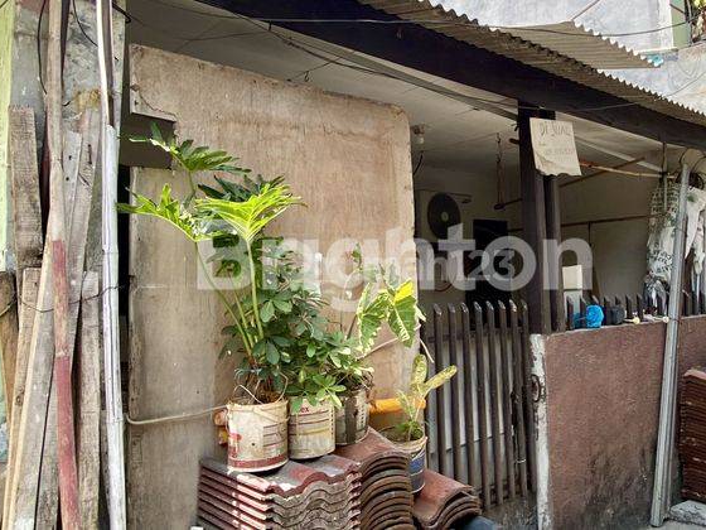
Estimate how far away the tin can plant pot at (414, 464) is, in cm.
316.0
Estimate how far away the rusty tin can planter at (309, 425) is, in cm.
266.6
